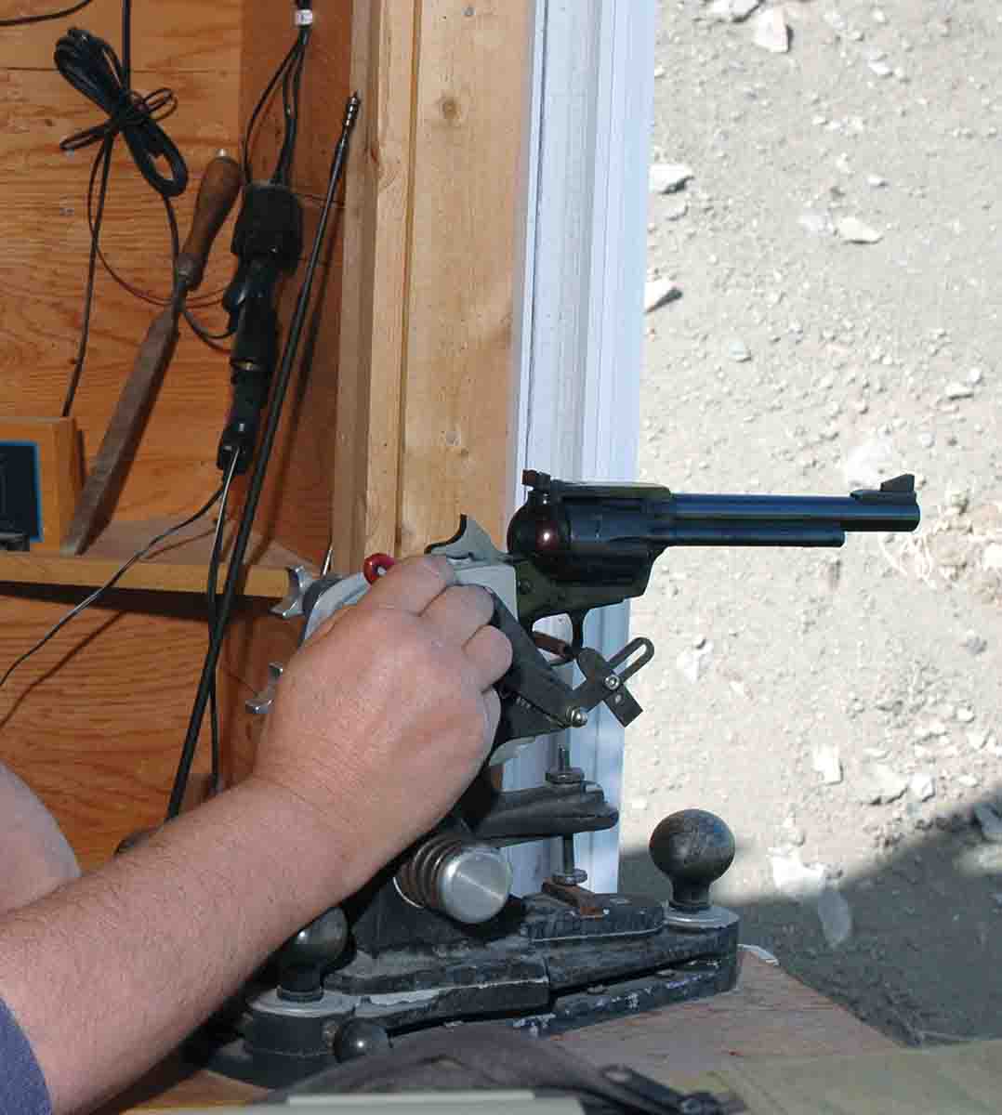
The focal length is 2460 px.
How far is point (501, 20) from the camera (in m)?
1.678
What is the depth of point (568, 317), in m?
1.746
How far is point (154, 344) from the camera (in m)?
2.082
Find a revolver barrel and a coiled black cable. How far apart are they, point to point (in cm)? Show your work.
Revolver barrel: pixel (788, 518), depth ≈ 145.8 cm
Coiled black cable: pixel (122, 107), depth ≈ 207.5 cm
Gap in the image plane ≈ 60.5 cm
Depth gap = 207.5 - 145.8 = 61.7 cm
Total distance = √(gap in the image plane² + depth gap²) = √(60.5² + 61.7²) = 86.4 cm
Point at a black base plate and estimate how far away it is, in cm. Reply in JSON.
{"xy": [484, 988], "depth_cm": 137.5}
